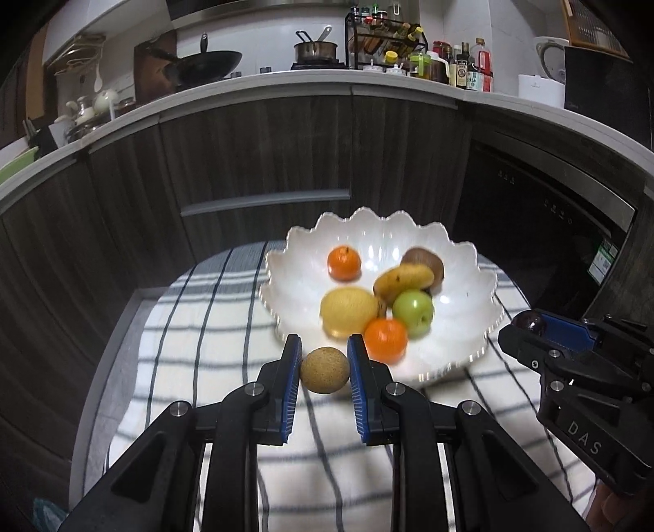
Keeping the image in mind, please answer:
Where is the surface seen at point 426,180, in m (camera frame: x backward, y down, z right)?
(-0.749, -0.328, 0.345)

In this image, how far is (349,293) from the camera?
0.836 ft

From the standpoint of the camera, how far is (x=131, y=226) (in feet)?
2.381

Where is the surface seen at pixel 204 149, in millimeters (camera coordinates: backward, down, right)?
(-618, -386, -356)

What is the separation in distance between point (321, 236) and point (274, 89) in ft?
1.658

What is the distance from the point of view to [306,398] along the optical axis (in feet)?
0.746

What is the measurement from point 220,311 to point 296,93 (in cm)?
60.1

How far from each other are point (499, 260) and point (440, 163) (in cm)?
36.6

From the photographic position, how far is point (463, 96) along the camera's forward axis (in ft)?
1.753

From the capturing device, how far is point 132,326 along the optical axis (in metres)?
0.857

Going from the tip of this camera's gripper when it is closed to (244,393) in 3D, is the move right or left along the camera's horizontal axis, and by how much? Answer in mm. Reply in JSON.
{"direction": "left", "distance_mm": 25}

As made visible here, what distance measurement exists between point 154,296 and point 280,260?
977mm

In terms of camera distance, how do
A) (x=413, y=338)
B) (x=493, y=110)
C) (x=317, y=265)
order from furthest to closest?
(x=493, y=110) > (x=317, y=265) > (x=413, y=338)

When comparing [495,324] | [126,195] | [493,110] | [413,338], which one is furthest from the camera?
[126,195]

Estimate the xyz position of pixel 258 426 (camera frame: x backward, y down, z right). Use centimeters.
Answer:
(-6.2, 4.2, -1.9)

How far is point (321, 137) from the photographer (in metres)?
0.644

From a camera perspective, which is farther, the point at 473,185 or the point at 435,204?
the point at 435,204

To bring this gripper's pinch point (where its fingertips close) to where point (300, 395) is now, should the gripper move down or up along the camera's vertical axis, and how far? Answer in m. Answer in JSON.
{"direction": "down", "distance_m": 0.081}

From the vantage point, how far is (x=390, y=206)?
80.6cm

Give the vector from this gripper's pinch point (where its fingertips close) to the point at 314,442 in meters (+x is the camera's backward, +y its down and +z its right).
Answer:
(-0.061, 0.113, -0.008)

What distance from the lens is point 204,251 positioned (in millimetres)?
846

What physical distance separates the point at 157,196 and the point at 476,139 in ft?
3.448

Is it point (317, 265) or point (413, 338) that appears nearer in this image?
point (413, 338)

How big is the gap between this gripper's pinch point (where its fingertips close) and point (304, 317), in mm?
161

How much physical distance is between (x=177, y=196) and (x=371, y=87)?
2.264 ft

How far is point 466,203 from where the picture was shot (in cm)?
72.7

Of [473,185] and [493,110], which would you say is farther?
[473,185]
